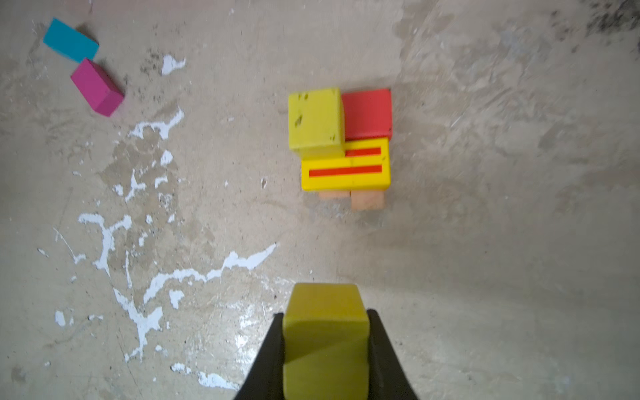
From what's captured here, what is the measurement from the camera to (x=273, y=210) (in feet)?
0.65

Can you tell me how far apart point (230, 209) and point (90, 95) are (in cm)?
20.2

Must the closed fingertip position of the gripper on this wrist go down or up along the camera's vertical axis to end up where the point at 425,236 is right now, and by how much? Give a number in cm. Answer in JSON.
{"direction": "up", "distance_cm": 2.4}

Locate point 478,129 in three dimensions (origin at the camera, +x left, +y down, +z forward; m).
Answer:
(-0.122, -0.050, 0.173)

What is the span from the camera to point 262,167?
0.21 metres

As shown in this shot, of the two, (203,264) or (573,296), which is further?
(203,264)

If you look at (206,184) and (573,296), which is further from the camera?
(206,184)

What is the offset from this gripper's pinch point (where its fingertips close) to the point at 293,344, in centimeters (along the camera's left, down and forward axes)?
(0.8, -0.4, -1.7)

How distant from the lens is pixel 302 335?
0.08m

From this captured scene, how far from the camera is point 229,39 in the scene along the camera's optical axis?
9.12 inches

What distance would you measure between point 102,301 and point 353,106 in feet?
0.97

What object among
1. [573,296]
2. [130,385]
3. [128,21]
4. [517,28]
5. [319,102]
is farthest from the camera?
[128,21]

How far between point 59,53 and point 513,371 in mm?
548

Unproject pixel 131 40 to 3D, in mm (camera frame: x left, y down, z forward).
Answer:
(217, -171, 260)

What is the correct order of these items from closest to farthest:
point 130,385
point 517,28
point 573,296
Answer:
1. point 573,296
2. point 517,28
3. point 130,385

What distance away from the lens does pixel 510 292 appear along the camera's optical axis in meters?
0.16

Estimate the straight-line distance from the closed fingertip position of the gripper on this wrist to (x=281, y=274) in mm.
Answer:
102

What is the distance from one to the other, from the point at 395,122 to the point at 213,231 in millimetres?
184

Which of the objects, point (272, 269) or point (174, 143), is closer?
point (272, 269)

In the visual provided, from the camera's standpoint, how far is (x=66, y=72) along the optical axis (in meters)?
0.28

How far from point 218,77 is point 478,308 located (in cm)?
29.4

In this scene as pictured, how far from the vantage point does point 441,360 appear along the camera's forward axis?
16.0 cm

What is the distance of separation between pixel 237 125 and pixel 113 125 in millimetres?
154

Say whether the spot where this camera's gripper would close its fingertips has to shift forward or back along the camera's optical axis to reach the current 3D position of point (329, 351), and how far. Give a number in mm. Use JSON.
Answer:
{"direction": "back", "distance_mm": 17}

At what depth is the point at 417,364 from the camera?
163mm

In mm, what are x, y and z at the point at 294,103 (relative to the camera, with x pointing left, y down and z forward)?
(14, -49, 125)

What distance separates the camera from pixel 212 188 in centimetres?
21.4
